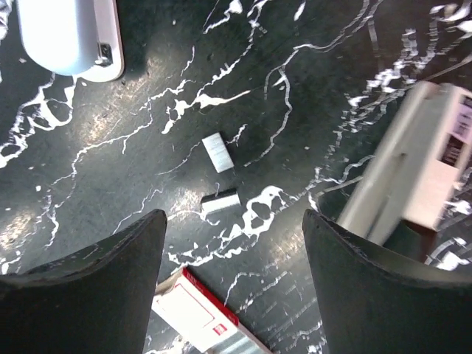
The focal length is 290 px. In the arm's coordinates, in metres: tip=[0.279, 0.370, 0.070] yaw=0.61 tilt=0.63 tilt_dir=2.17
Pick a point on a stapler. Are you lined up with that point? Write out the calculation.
Stapler: pixel (411, 176)
Spot straight below the gripper: (236, 186)
Error right in the image ≈ 0.104 m
Error up in the image ≈ 0.015 m
Image right, in the arm's axes = (cos(yaw), sin(yaw)) = (cos(0.61), sin(0.61)) = (0.820, 0.573)
Image up, in the arm's axes = (-sin(yaw), cos(yaw)) = (-0.573, 0.820)
Move = error right × image right + error up × image up = 0.104 × (0.820, 0.573) + 0.015 × (-0.573, 0.820) = (0.077, 0.072) m
New position = tip + move = (0.279, 0.370) + (0.077, 0.072) = (0.356, 0.442) m
Distance to move = √(0.077² + 0.072²) = 0.105 m
Lined up (within 0.02 m)? 0.105 ≥ 0.02, so no
